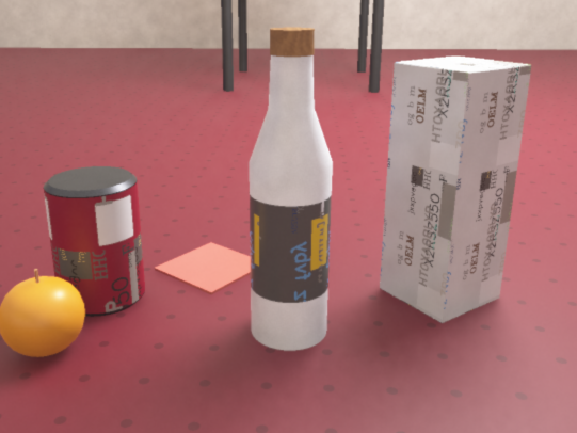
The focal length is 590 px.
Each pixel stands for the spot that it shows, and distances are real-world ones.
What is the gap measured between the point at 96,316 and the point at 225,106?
36.32 inches

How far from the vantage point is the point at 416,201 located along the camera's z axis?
0.482 metres

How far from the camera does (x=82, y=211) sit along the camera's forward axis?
452 mm

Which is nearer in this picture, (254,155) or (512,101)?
(254,155)

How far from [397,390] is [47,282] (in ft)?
0.848

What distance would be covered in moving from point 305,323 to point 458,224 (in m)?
0.139

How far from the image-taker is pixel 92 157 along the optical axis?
3.083 feet

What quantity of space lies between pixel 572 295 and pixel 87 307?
0.416 m

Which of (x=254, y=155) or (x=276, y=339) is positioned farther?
(x=276, y=339)

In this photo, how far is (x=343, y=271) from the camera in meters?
0.574

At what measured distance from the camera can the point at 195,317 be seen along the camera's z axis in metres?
0.492

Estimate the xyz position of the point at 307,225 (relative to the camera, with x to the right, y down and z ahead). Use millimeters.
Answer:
(13, 6, 416)

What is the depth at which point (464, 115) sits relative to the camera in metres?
0.427

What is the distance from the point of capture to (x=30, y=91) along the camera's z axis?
1.531 meters

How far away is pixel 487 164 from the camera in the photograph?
46.1 cm

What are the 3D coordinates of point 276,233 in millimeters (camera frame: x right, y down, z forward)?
(-8, 12, 417)
